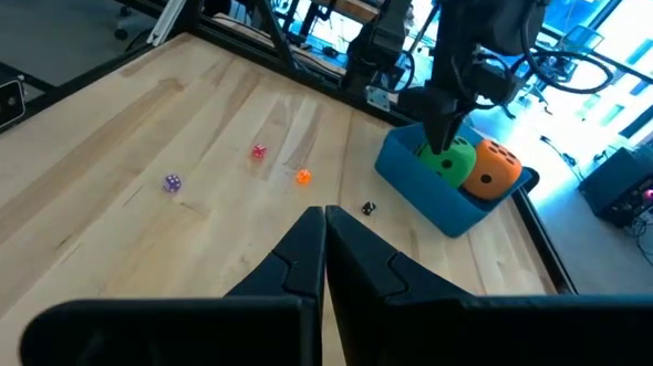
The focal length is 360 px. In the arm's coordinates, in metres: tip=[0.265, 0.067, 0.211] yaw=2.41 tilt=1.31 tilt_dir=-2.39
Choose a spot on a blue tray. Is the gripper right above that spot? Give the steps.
Blue tray: pixel (449, 207)
Going straight down, the gripper lands: below the image
Gap right in the image ≈ 0.276 m
Gap up in the image ≈ 0.292 m
Image right, in the arm's axes = (cos(yaw), sin(yaw)) = (cos(2.41), sin(2.41)) = (-0.744, 0.668)
Image up, in the arm's axes = (-sin(yaw), cos(yaw)) = (-0.668, -0.744)
Move = gap right * image right + gap up * image up = 0.276 * (-0.744, 0.668) + 0.292 * (-0.668, -0.744) = (-0.400, -0.033) m
Goal = tip + move = (0.265, 0.067) + (-0.400, -0.033) = (-0.135, 0.034) m
Length of the move = sqrt((-0.400)^2 + (-0.033)^2) = 0.401 m
Lined up (within 0.02 m)? 0.401 >= 0.02, so no
